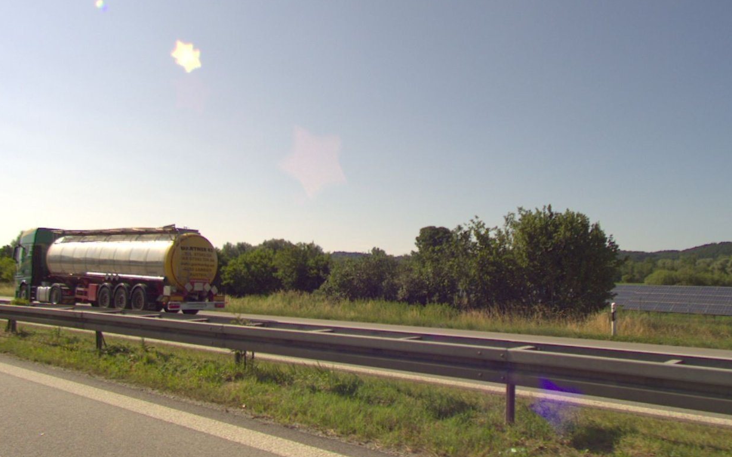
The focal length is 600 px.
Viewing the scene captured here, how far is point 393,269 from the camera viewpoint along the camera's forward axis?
3373cm

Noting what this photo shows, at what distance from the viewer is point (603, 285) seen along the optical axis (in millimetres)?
26034

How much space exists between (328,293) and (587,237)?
54.3ft

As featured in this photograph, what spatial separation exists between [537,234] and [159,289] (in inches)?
637

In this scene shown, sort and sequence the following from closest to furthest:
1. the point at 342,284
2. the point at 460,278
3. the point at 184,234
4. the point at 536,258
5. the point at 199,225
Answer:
the point at 199,225 → the point at 184,234 → the point at 536,258 → the point at 460,278 → the point at 342,284

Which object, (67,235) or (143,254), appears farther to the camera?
(67,235)

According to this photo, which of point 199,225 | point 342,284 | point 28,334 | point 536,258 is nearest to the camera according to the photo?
point 28,334

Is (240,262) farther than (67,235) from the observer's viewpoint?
No

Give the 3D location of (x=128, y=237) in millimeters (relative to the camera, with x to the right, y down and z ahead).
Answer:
(-9830, 390, 24681)

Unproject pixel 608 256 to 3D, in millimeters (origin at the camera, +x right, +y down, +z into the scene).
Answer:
(11075, 1265, 27257)

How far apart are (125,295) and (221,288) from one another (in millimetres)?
5281

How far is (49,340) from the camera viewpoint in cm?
1166

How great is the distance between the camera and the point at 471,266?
2952 centimetres

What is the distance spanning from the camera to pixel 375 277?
1328 inches

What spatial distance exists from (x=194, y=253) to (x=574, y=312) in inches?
724

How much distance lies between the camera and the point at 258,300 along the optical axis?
2117 centimetres

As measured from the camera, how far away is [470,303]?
30.3 metres

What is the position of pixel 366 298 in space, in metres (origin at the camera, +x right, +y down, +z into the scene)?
(0.02, 3.92, 34.15)

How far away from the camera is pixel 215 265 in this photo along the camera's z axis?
20.1m

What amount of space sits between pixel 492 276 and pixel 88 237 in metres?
18.3

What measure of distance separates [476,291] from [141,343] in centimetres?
2070

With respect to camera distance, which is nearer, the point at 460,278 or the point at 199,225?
the point at 199,225

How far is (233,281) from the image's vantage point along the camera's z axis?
20.5m
